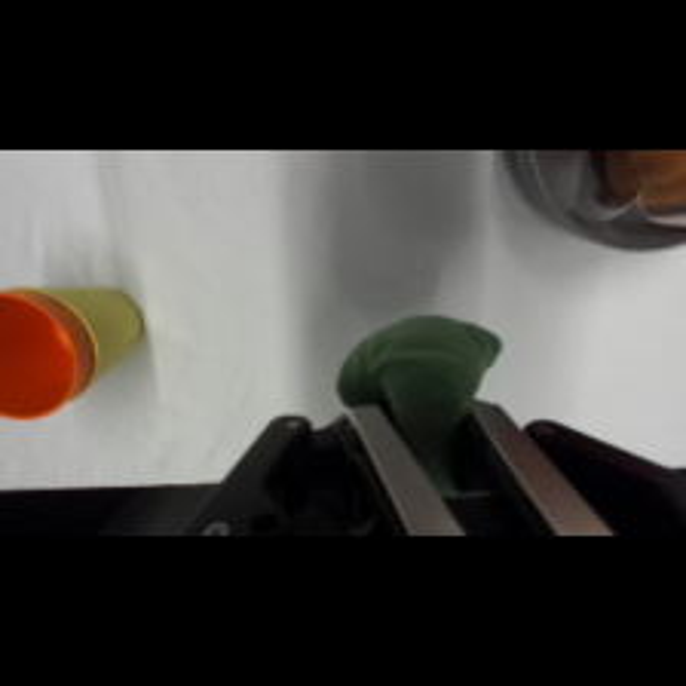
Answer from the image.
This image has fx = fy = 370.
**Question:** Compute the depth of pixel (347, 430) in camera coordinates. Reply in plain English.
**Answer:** The distance between the lens and pixel (347, 430) is 11.4 cm.

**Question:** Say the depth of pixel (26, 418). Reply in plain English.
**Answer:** From the viewpoint of this photo, pixel (26, 418) is 23.1 cm away.

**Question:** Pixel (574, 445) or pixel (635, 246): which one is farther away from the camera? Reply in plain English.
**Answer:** Of pixel (574, 445) and pixel (635, 246), the more distant from the viewpoint is pixel (635, 246).

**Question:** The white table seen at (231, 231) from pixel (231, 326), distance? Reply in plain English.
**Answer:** The real-world distance between the white table seen at (231, 231) and pixel (231, 326) is approximately 7.8 cm.

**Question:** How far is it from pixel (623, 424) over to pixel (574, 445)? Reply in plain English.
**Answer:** The direct distance between pixel (623, 424) and pixel (574, 445) works out to 33.1 cm.

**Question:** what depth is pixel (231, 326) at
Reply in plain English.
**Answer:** The z-distance from the camera to pixel (231, 326) is 31.7 cm.

